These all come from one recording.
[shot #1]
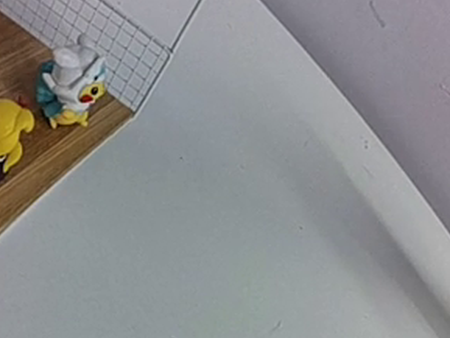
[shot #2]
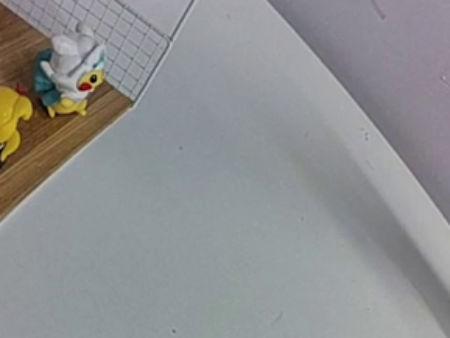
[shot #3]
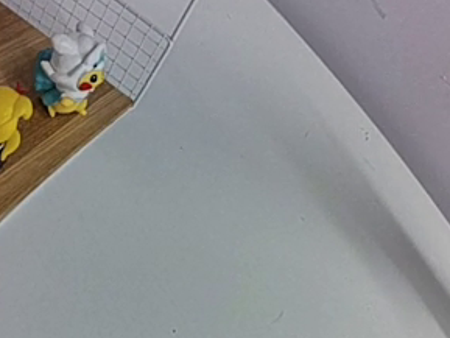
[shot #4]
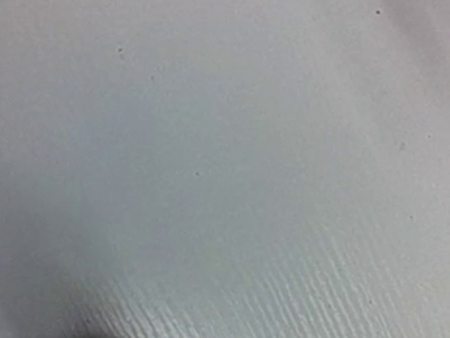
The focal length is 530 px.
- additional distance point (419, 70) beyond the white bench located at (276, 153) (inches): 1.7
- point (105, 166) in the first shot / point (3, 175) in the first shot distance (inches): 3.7
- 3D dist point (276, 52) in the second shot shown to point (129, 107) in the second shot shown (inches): 12.0
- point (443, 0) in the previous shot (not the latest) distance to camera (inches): 26.5
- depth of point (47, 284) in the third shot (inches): 11.7
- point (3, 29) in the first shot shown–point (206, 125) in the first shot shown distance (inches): 8.2
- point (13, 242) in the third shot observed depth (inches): 11.9
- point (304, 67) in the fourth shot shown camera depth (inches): 8.9
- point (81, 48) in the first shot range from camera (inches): 13.7
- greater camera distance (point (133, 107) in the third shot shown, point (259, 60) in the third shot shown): point (259, 60) in the third shot shown
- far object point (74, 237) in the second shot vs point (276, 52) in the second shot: point (276, 52) in the second shot
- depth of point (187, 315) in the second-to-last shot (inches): 13.4
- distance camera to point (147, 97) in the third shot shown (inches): 18.6
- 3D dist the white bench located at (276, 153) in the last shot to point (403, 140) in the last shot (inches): 2.7
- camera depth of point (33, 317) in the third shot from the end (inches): 11.0
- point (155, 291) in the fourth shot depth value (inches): 7.0
